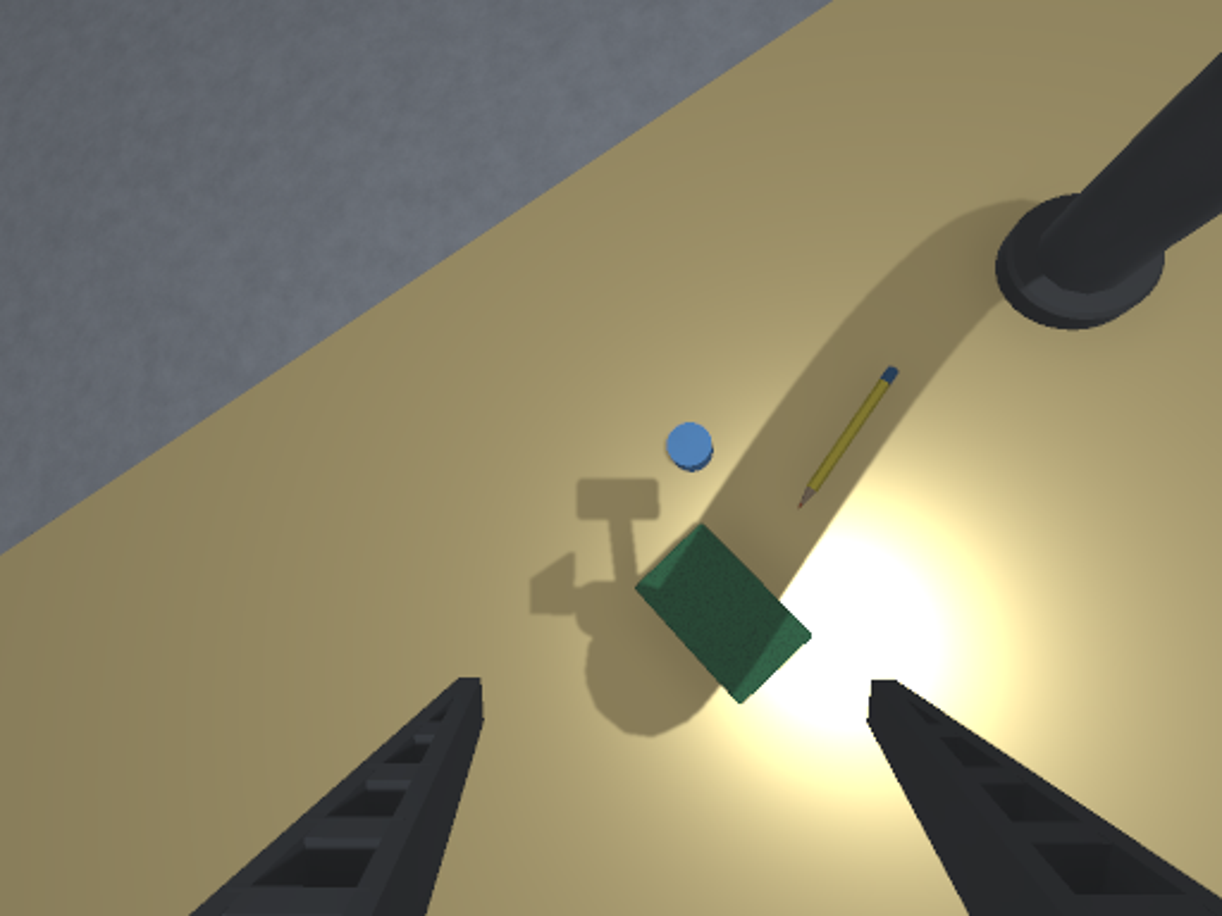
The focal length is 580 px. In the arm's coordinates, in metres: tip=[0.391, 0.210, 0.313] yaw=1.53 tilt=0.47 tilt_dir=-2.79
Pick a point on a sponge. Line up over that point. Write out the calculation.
Sponge: pixel (721, 614)
Where the gripper would land: (718, 611)
Gap right in the picture ≈ 0.002 m
Gap up in the picture ≈ -0.002 m
Picture right, in the arm's axes = (cos(yaw), sin(yaw)) = (cos(1.53), sin(1.53)) = (0.041, 0.999)
Picture up, in the arm's axes = (-sin(yaw), cos(yaw)) = (-0.999, 0.041)
Move = gap right × picture right + gap up × picture up = 0.002 × (0.041, 0.999) + (-0.002) × (-0.999, 0.041) = (0.002, 0.002) m
Goal = tip + move = (0.391, 0.210) + (0.002, 0.002) = (0.393, 0.212) m
Distance to move = √(0.002² + 0.002²) = 0.003 m
Lined up to begin with (within 0.02 m)? 0.003 < 0.02, so yes
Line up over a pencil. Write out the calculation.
Pencil: pixel (850, 432)
Where the gripper would land: (718, 611)
Gap right in the picture ≈ 0.093 m
Gap up in the picture ≈ 0.118 m
Picture right, in the arm's axes = (cos(yaw), sin(yaw)) = (cos(1.53), sin(1.53)) = (0.041, 0.999)
Picture up, in the arm's axes = (-sin(yaw), cos(yaw)) = (-0.999, 0.041)
Move = gap right × picture right + gap up × picture up = 0.093 × (0.041, 0.999) + 0.118 × (-0.999, 0.041) = (-0.114, 0.098) m
Goal = tip + move = (0.391, 0.210) + (-0.114, 0.098) = (0.277, 0.308) m
Distance to move = √((-0.114)² + 0.098²) = 0.150 m
Lined up to begin with (within 0.02 m)? 0.150 ≥ 0.02, so no
